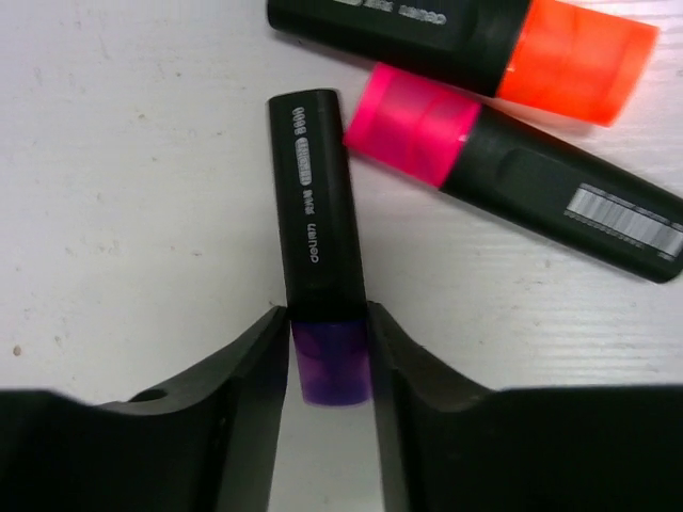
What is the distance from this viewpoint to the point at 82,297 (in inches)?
6.96

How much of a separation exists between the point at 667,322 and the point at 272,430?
0.127 meters

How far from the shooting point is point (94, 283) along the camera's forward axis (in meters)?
0.174

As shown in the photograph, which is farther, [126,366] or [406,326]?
[126,366]

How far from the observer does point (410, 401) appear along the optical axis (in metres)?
0.065

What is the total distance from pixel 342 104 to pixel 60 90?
0.108 m

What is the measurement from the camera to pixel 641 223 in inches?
4.52

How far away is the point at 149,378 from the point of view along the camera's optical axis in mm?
180

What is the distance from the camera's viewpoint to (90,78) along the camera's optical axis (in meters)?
0.152

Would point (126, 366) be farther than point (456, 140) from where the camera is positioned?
Yes

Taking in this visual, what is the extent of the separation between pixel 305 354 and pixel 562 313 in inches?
3.42

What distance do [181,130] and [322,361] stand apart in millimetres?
95

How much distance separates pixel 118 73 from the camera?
0.491 feet

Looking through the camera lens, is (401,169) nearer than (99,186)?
Yes

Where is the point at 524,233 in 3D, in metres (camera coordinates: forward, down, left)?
(0.135, -0.008, -0.058)

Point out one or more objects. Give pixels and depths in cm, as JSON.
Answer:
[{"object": "pink marker", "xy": [512, 181], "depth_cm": 11.8}, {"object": "purple marker", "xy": [315, 213], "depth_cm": 13.4}]

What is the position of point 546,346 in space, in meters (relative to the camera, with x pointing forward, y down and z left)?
(0.143, 0.030, -0.069)

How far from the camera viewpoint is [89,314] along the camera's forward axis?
7.02 inches
